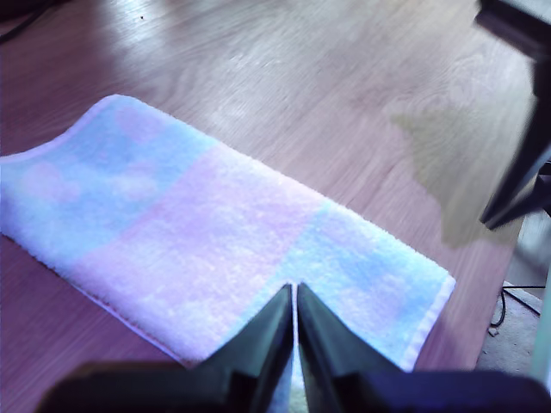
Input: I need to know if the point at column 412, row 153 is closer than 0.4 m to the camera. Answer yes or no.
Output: yes
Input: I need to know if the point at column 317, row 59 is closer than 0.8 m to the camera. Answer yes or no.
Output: yes
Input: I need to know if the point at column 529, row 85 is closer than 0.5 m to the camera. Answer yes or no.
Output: yes
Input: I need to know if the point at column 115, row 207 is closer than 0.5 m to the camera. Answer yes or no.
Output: yes
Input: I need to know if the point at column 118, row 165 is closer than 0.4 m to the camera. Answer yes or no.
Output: yes
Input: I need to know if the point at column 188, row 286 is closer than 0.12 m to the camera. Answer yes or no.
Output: no
